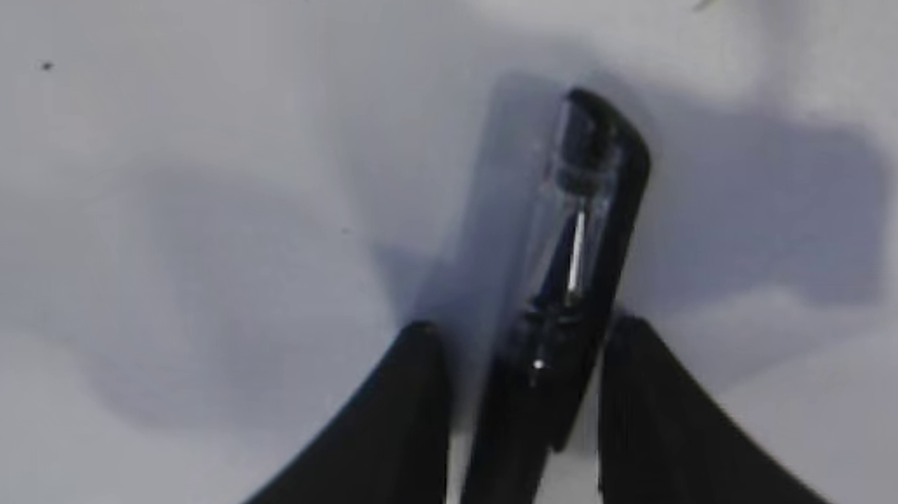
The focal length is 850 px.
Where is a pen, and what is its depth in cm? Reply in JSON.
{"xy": [598, 164], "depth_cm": 10.4}
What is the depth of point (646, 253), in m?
0.11
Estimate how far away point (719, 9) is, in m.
0.10
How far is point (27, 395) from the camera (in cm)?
11.8
